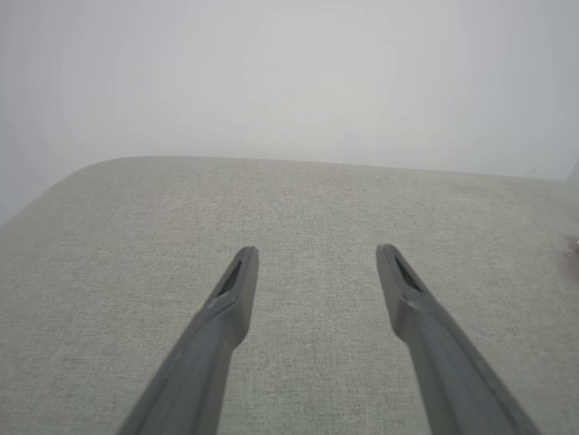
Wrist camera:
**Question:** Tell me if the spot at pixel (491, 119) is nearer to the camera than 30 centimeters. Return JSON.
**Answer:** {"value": false}

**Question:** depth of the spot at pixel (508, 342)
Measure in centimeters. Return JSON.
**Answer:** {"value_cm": 21.1}

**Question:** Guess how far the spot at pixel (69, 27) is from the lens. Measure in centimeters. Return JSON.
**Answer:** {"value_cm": 53.9}

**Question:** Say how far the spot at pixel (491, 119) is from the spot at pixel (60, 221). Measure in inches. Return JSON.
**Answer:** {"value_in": 30.6}

